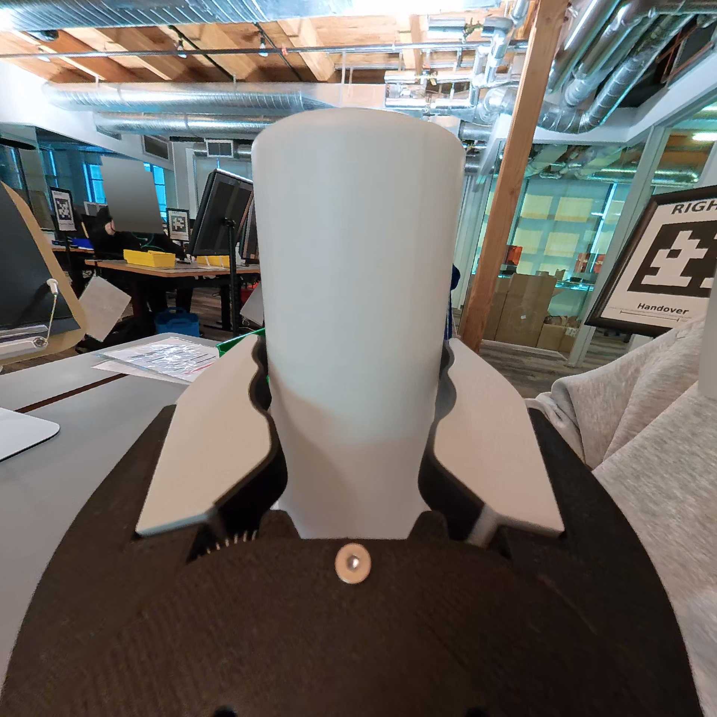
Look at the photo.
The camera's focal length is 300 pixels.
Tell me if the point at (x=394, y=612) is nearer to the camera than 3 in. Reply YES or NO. YES.
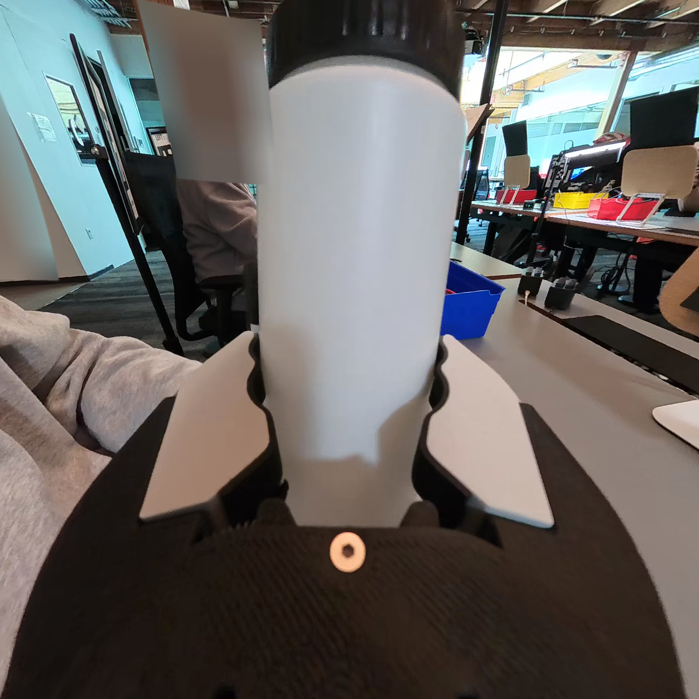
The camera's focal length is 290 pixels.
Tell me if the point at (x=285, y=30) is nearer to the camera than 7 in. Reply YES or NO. YES.
